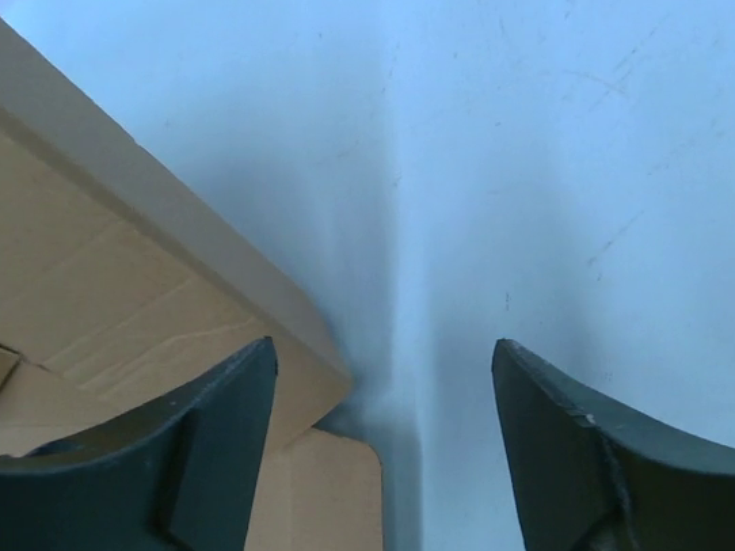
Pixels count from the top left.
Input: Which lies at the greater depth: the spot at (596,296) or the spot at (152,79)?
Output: The spot at (152,79)
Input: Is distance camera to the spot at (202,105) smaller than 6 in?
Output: No
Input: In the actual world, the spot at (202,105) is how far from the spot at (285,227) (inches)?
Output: Roughly 5.0 in
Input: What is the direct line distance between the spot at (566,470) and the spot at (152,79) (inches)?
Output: Roughly 16.2 in
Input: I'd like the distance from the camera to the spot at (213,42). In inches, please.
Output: Roughly 15.0 in
